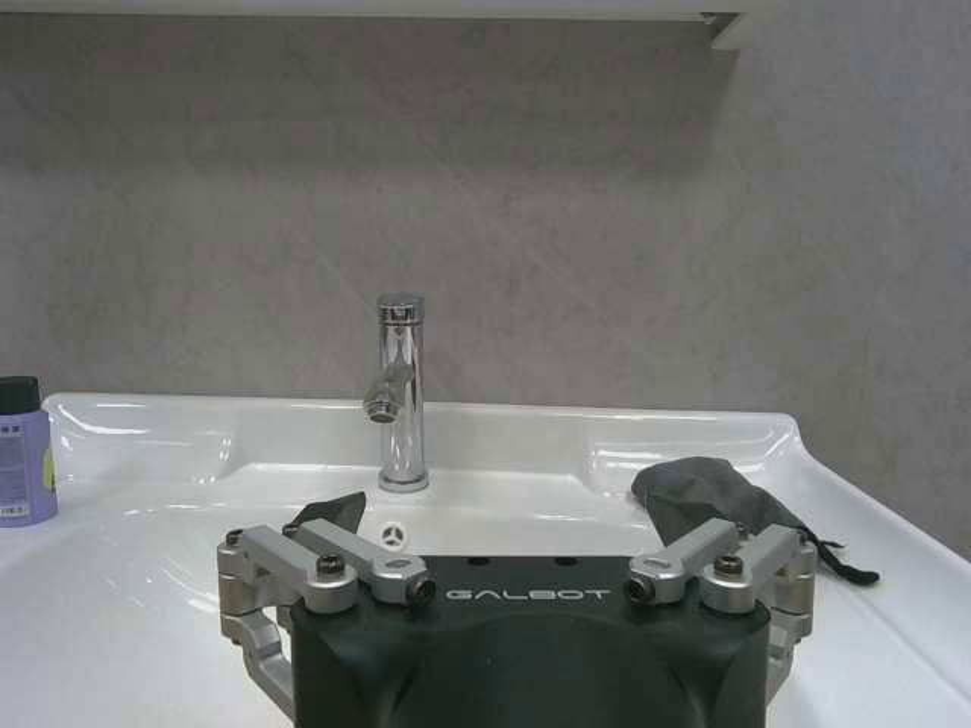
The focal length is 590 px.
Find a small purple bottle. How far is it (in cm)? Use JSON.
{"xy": [25, 452], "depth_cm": 45.9}
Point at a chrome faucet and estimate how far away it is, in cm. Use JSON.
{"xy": [401, 389], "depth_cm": 47.7}
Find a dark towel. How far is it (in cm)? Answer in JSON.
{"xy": [709, 492], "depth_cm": 46.3}
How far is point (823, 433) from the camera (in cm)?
60.9
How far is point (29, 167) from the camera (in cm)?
59.0
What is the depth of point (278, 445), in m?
0.602
